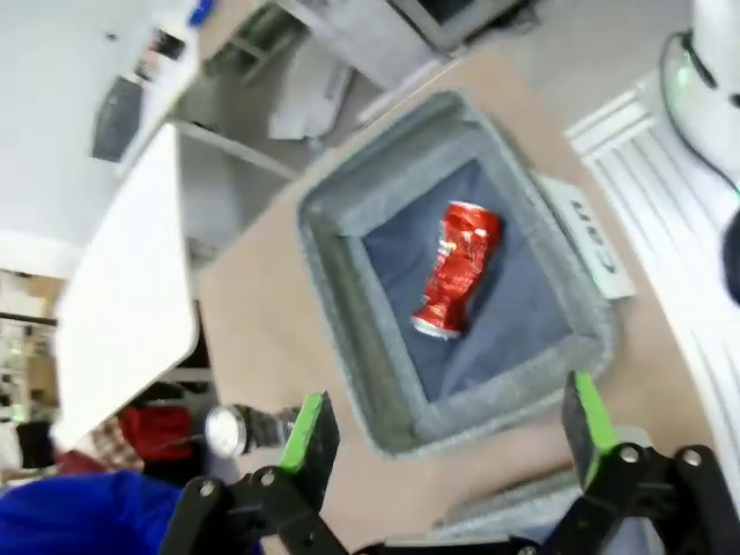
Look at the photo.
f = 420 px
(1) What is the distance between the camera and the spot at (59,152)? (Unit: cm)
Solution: 138.0 centimetres
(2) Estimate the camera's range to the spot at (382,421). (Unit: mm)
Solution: 367 millimetres
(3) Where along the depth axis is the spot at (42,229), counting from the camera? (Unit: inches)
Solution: 47.5 inches
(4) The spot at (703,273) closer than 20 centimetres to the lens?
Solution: no
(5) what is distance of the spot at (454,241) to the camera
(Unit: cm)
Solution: 37.7 centimetres
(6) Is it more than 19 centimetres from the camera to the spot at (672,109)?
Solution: yes
